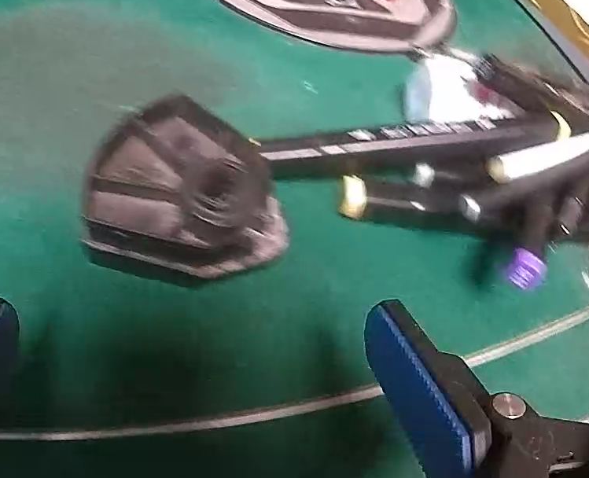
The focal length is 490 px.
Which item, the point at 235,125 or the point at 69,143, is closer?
the point at 69,143

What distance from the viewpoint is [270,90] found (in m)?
0.214

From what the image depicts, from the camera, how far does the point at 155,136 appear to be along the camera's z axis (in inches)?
5.98

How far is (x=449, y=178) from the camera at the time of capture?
0.193m

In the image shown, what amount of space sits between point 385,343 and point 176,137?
3.68 inches

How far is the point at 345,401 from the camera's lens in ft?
0.503

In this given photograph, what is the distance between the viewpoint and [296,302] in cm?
16.6

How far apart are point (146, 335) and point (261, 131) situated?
99 mm

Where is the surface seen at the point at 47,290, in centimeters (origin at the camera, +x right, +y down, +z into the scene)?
(-8.0, 1.9, 14.4)

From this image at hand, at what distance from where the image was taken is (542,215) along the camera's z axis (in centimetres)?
16.8

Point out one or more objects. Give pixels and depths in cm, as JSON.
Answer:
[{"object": "pens", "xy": [474, 169], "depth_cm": 19.6}]

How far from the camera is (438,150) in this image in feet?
0.611

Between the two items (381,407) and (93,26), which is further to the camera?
(93,26)

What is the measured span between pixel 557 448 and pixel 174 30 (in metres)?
0.233

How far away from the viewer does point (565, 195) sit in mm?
182

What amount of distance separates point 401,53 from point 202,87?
12.1 centimetres

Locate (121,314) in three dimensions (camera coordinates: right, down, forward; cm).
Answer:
(-5.5, 2.6, 14.8)
